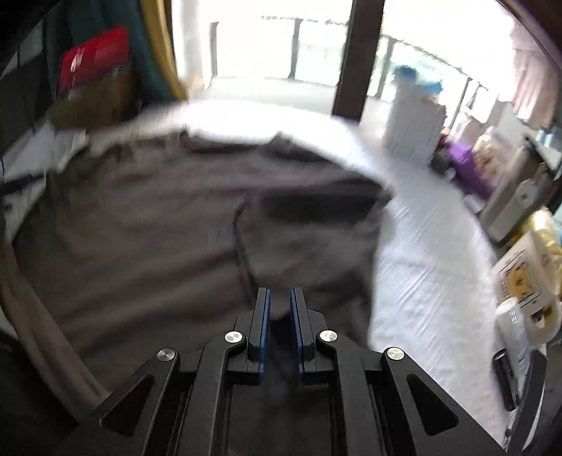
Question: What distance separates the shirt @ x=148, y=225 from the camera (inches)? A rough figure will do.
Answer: 8

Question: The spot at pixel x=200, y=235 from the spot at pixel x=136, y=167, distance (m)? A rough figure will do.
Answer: 0.18

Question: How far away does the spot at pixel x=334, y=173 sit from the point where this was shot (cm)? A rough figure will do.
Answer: 24

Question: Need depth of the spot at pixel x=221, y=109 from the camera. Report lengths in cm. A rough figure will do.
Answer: 42

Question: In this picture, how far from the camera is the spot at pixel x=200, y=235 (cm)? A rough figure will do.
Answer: 20

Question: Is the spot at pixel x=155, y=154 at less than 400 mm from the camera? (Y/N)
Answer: Y

